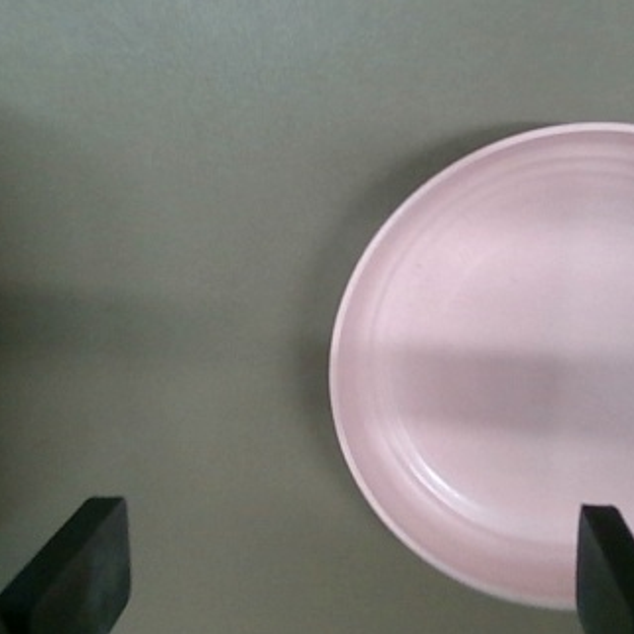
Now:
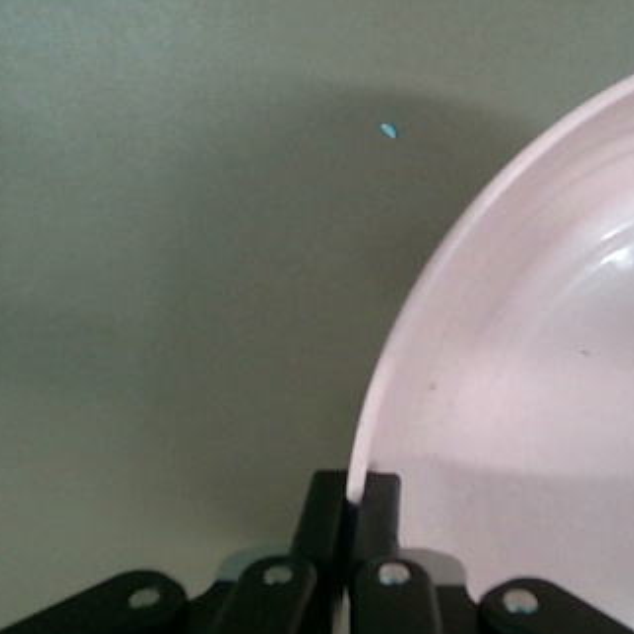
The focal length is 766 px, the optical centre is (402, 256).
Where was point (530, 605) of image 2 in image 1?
on the gripper
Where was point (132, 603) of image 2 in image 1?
on the gripper
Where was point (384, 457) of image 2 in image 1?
moved
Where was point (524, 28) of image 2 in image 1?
out of view
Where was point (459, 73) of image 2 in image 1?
out of view
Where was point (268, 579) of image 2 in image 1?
on the gripper
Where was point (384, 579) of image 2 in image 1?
on the gripper
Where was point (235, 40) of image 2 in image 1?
out of view
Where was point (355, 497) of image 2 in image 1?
on the gripper
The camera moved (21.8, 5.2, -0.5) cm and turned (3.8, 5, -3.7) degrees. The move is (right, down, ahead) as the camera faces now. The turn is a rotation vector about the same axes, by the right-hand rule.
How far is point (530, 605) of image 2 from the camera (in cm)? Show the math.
Match in image 1: it moves with the camera, so can't triangulate
Depth by eye: about 10.8 cm
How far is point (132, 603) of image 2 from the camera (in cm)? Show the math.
Match in image 1: it moves with the camera, so can't triangulate
Depth by eye: about 10.8 cm
